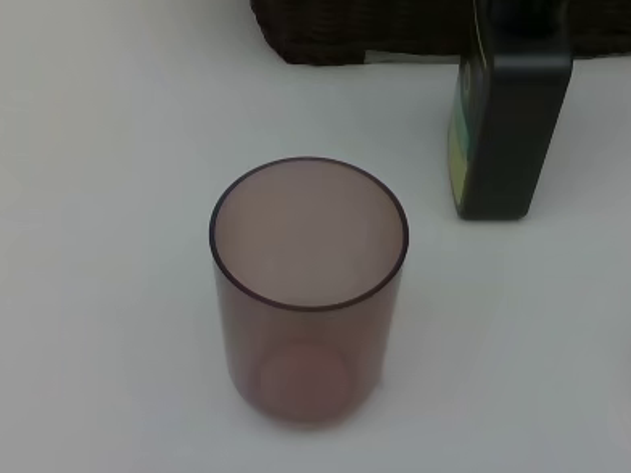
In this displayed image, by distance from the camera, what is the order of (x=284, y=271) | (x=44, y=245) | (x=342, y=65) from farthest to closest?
(x=342, y=65)
(x=44, y=245)
(x=284, y=271)

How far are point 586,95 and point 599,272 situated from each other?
136 millimetres

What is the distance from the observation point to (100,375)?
0.440 m

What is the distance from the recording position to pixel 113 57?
0.589m

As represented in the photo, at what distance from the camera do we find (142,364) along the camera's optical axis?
444mm

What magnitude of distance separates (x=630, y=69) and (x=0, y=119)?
1.204 ft

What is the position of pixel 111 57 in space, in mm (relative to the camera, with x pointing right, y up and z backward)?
(-120, 106, -589)

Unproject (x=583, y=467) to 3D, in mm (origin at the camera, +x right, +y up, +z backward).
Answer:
(114, -98, -410)

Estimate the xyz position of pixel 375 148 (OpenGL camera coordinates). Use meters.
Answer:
(0.034, 0.049, -0.543)

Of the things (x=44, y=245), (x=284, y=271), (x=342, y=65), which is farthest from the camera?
(x=342, y=65)

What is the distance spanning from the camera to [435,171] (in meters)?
0.532

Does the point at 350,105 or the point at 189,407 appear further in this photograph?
the point at 350,105

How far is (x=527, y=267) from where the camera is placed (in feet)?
1.595

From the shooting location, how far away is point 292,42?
57.0cm

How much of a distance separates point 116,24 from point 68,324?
8.93 inches

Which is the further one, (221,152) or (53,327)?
(221,152)

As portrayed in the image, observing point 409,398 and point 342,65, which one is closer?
point 409,398

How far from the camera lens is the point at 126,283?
1.559ft

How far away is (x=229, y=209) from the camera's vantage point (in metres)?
0.372

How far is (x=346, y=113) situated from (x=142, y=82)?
12.0 centimetres

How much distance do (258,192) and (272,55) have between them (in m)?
0.233

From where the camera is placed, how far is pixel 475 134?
0.457 m

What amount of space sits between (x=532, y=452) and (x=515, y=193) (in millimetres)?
134
